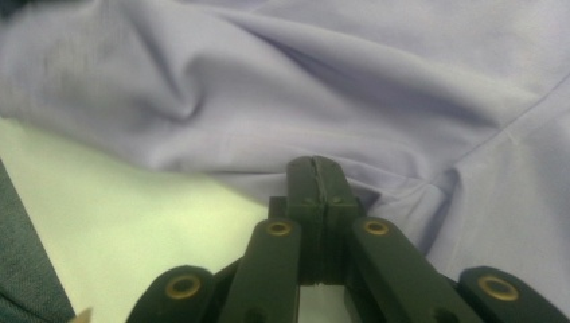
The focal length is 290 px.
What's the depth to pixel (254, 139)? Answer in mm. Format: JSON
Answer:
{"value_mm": 100}
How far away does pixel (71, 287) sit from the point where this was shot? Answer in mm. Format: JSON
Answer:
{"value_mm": 96}
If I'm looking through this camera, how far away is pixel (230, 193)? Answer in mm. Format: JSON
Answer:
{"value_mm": 97}
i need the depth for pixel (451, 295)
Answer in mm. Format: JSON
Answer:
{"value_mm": 49}
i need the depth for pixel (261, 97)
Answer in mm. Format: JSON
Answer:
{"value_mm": 107}
